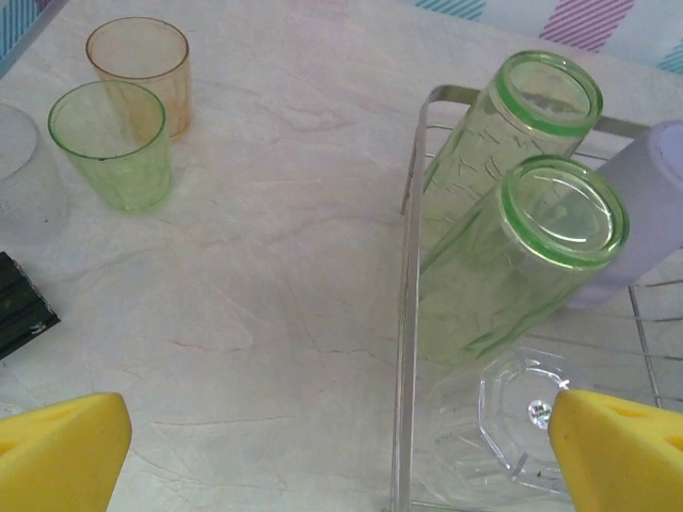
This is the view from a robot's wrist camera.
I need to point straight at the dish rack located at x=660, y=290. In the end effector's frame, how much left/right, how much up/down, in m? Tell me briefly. It's 0.298 metres right and 0.122 metres down.
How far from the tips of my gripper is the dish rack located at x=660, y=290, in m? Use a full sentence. From the end effector fingertips to the dish rack located at x=660, y=290 it is 0.415 metres.
